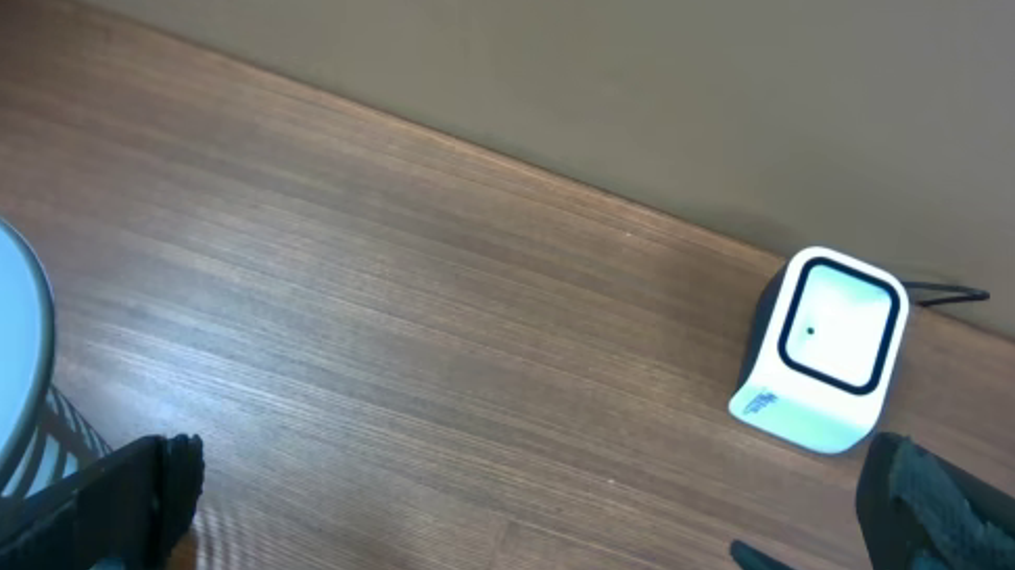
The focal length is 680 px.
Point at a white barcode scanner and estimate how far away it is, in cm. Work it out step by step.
Position in the image: (830, 314)
Opposite edges: (793, 442), (849, 258)
Span in pixels = sqrt((849 - 793)**2 + (442 - 258)**2) = 192 px
Actual span ~ 13.9 cm
Distance from the camera = focal length * actual span / span in pixels = 680 * 13.9 / 192 = 49.2 cm
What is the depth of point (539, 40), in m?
0.500
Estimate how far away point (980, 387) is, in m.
0.546
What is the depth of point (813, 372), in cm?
46.1
